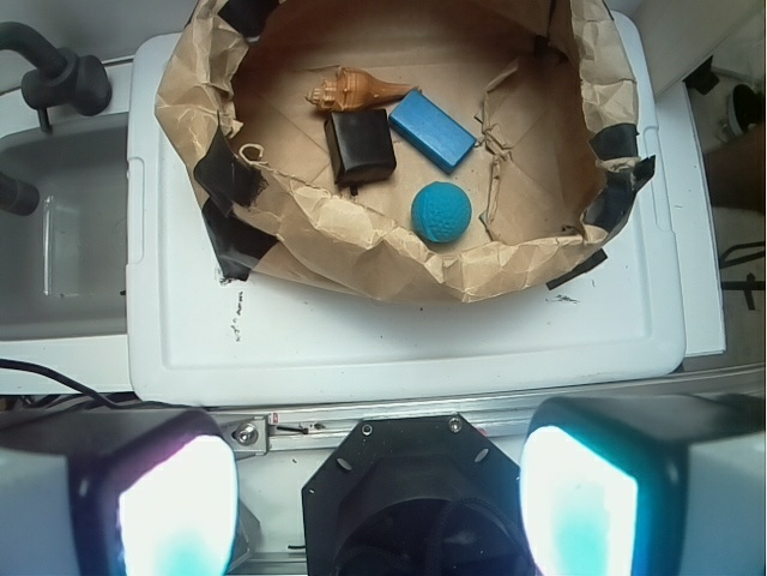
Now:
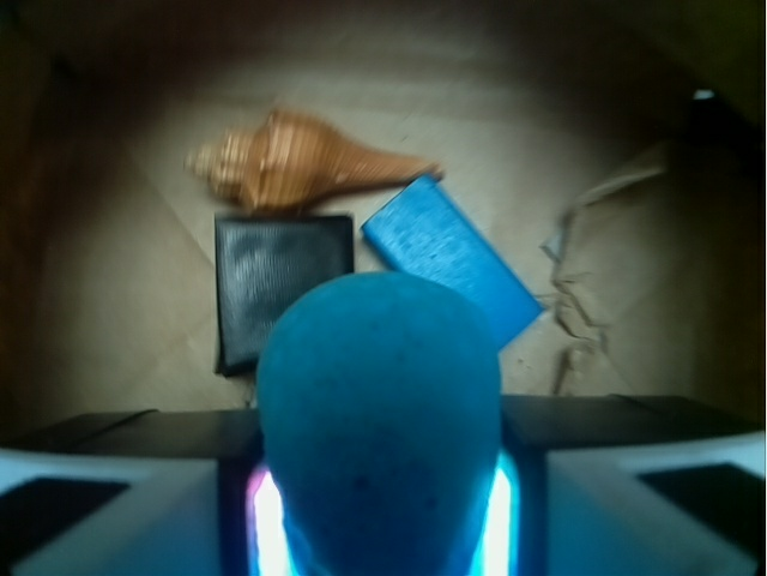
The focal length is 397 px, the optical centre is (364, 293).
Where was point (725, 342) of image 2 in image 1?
[571, 146]
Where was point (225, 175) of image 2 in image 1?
[328, 97]
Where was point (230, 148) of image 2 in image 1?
[328, 85]
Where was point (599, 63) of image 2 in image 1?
[486, 27]
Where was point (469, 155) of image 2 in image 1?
[432, 80]
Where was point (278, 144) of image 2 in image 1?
[350, 81]
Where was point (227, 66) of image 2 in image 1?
[309, 54]
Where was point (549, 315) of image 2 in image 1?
[482, 147]
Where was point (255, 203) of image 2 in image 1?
[342, 108]
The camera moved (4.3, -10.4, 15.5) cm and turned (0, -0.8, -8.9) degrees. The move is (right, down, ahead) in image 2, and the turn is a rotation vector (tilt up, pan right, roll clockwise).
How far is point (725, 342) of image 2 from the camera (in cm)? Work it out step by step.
Match in image 1: (571, 146)
Lens distortion: too large to triangulate
Depth by eye ≈ 13.4 cm
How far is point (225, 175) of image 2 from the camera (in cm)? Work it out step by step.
Match in image 1: (328, 97)
Lens distortion: small
Without the rotation = (328, 97) rotated by (0, 0.8, 8.9) degrees = (364, 94)
Disparity in x = 364 - 225 = 139 px
Pixels from centre = 364 - 364 = 0 px
Depth = (focal length · move right - pixels from centre · move ahead) / disparity = (397 · 4.3 - 0 · 15.5) / 139 = (1707.1 - 0) / 139 = 1707.1 / 139 = 12.3 cm
